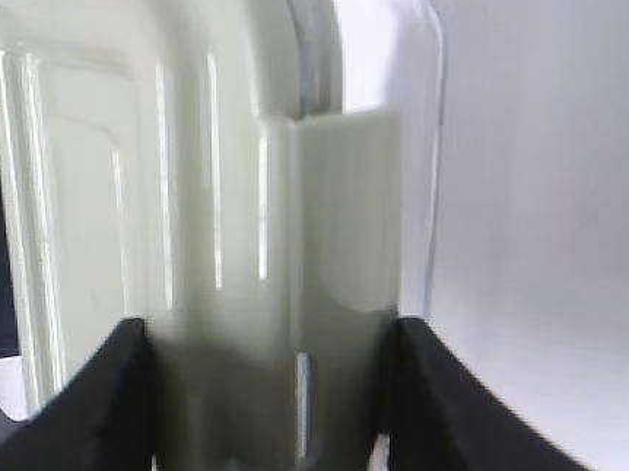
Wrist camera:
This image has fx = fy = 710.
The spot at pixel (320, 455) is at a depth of 10.0 cm.
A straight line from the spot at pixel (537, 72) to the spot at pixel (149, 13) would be 12.8 cm long.
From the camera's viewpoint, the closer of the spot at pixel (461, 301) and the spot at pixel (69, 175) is the spot at pixel (69, 175).
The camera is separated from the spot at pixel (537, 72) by 19.2 cm.
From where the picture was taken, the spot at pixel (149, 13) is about 9.3 cm away.
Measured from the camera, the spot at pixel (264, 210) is 8.9 cm away.
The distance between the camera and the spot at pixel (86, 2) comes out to 10.5 cm.
